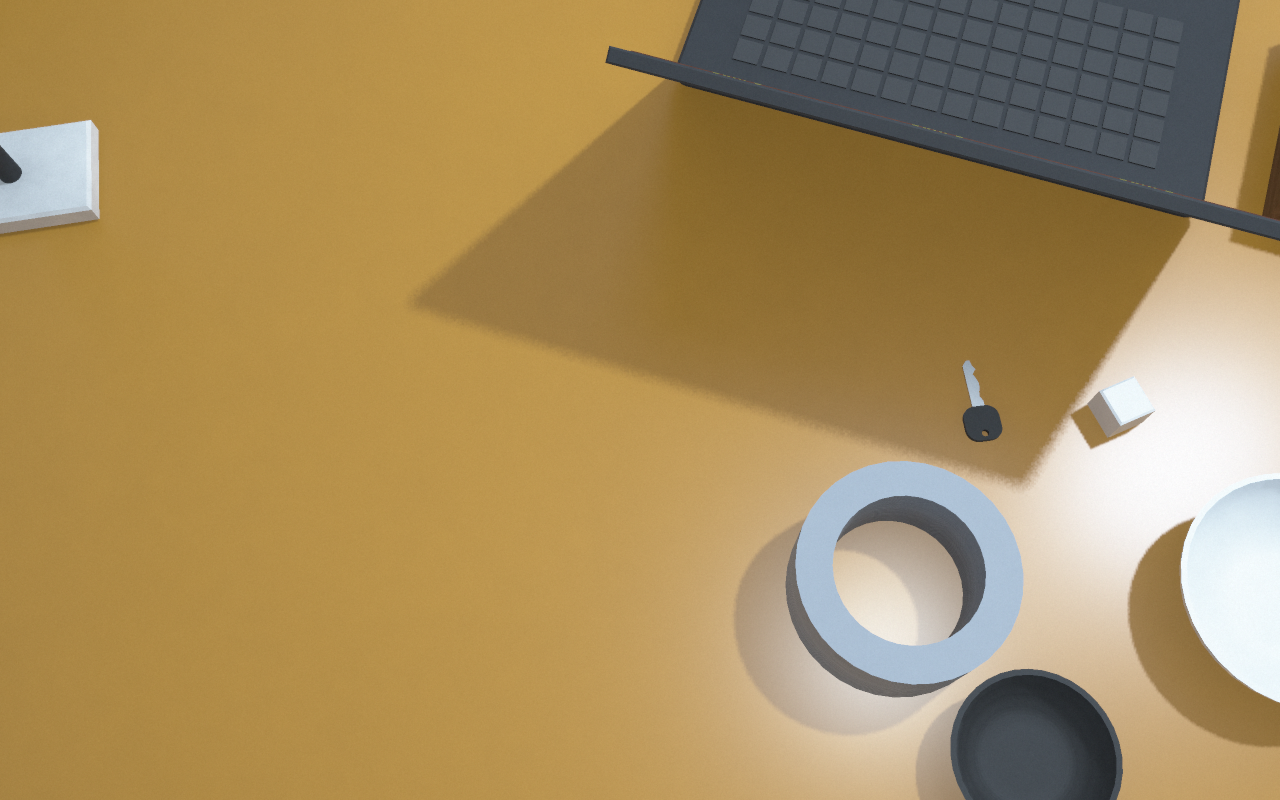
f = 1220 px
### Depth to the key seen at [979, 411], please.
around 68.6 cm

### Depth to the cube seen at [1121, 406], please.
around 66.5 cm

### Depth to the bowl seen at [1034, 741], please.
around 62.0 cm

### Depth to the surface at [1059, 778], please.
around 61.4 cm

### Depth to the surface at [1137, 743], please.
around 62.3 cm

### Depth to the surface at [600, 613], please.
around 64.9 cm

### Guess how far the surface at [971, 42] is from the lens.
around 76.4 cm

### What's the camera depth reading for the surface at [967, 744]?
around 61.5 cm

